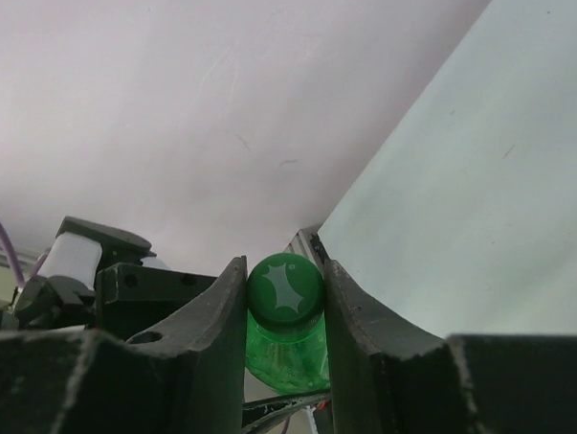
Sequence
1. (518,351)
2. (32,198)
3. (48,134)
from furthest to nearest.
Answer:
(32,198)
(48,134)
(518,351)

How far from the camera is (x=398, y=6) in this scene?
647mm

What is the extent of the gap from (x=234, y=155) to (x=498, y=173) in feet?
1.489

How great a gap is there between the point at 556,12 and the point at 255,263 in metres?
0.691

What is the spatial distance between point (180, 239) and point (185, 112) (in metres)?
0.273

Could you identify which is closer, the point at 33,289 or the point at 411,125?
the point at 33,289

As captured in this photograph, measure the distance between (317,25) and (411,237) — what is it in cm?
38.8

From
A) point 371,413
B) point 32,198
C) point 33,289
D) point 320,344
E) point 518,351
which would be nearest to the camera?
point 518,351

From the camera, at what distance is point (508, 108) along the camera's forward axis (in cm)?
50.0

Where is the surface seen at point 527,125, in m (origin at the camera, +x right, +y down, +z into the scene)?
(0.300, -0.114, 0.464)

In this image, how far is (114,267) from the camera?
211mm

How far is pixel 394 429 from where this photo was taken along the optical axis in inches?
2.18

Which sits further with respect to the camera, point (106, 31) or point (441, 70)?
point (441, 70)

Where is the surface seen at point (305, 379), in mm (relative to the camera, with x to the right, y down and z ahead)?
(8, 77, 175)

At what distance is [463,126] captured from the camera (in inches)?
21.87

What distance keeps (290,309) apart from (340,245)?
585 millimetres

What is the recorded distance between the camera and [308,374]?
6.83 inches

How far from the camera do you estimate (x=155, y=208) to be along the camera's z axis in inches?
29.49

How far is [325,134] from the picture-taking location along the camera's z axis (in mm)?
742

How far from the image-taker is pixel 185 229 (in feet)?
2.583

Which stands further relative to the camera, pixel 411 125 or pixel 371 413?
pixel 411 125

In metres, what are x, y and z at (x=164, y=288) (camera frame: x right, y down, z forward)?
(-0.073, 0.042, 0.219)

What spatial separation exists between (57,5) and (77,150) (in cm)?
22.5
